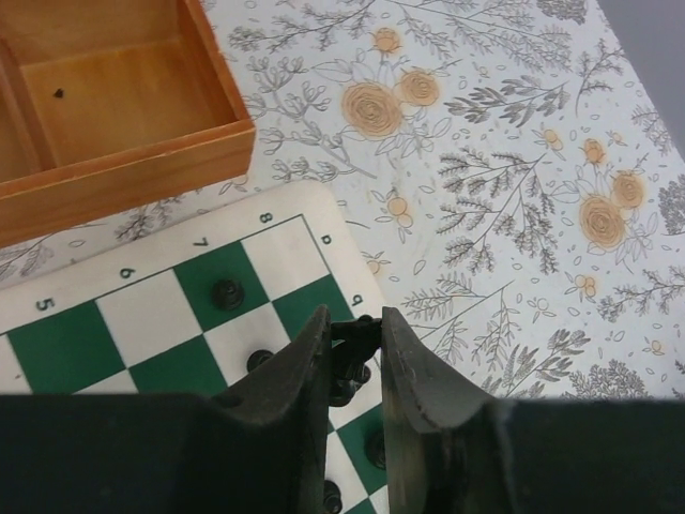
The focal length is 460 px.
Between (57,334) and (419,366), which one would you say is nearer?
(419,366)

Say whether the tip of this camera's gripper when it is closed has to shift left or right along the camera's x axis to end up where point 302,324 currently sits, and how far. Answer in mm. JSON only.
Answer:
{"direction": "left", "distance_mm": 26}

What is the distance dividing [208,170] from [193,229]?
0.032m

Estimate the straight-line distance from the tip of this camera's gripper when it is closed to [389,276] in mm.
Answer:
121

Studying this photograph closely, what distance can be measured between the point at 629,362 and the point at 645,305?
1.77 inches

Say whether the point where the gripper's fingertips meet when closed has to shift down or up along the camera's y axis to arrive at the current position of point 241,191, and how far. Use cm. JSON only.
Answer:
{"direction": "up", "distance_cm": 5.6}

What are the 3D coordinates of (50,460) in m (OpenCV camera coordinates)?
(-0.020, 0.014, 0.031)

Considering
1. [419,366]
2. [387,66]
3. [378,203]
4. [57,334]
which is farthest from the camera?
[387,66]

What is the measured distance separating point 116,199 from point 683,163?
0.411 m

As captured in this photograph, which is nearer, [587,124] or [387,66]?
[387,66]

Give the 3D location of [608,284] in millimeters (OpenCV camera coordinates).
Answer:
(183, 19, 310)

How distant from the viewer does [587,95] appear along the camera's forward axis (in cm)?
35.1

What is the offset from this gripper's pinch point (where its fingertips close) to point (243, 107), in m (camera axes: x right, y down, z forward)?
(-0.051, -0.089, 0.067)

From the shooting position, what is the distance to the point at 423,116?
11.93 inches

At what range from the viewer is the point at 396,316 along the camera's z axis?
133 millimetres

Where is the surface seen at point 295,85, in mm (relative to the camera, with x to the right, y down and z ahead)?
(-28, -104, 283)

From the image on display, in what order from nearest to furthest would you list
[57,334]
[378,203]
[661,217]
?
[57,334] < [378,203] < [661,217]

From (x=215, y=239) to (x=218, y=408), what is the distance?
0.709ft

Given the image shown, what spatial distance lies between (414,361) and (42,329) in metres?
0.192

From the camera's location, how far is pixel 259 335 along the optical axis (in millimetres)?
238

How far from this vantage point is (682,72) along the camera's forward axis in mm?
389

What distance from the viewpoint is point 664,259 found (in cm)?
33.0

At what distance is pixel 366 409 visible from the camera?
0.243 metres

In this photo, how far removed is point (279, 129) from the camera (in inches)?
10.74

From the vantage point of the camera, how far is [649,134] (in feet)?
1.179

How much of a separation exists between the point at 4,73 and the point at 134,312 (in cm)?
11.3

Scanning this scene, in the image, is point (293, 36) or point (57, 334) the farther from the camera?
point (293, 36)
